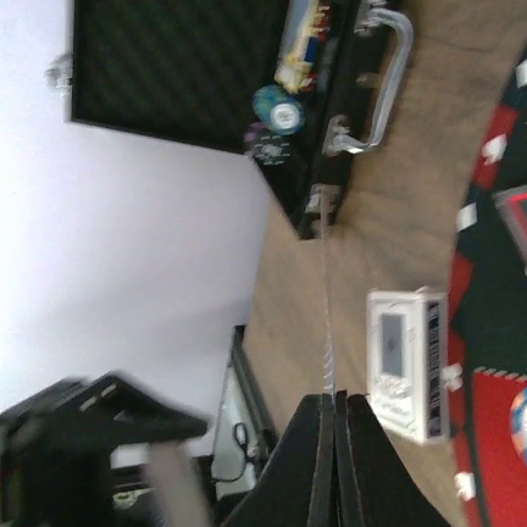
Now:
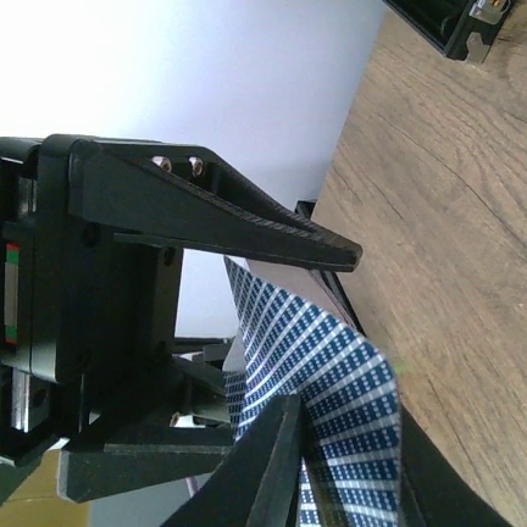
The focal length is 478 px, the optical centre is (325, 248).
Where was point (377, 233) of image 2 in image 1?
[285, 367]
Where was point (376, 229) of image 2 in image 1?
[284, 363]
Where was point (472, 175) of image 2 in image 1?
[335, 328]
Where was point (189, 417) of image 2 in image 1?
out of view
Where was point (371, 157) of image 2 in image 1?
[276, 299]
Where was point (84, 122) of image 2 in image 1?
[29, 295]
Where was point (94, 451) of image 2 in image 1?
out of view
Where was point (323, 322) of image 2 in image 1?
moved
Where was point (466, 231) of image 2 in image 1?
[335, 375]
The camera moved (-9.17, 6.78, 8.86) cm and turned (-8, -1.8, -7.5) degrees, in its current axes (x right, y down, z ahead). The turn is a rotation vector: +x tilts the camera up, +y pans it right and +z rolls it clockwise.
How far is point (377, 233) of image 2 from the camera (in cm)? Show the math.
Match in image 1: (285, 367)
Lens distortion: small
Corrected for the turn = (285, 367) rotated by (8, 1.8, 7.5) degrees = (290, 293)
Disparity in x = 290 - 377 = -87 px
Pixels from centre = 290 - 325 = -35 px
Depth = (focal length · move right - pixels from centre · move ahead) / disparity = (478 · (-9.17) - (-35) · 8.86) / (-87) = (-4383.26 - (-310.1)) / (-87) = -4073.16 / (-87) = 46.8 cm
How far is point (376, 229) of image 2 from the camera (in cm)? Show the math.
Match in image 1: (284, 363)
Lens distortion: small
Corrected for the turn = (284, 363) rotated by (8, 1.8, 7.5) degrees = (290, 289)
Disparity in x = 290 - 376 = -86 px
Pixels from centre = 290 - 325 = -35 px
Depth = (focal length · move right - pixels from centre · move ahead) / disparity = (478 · (-9.17) - (-35) · 8.86) / (-86) = (-4383.26 - (-310.1)) / (-86) = -4073.16 / (-86) = 47.4 cm
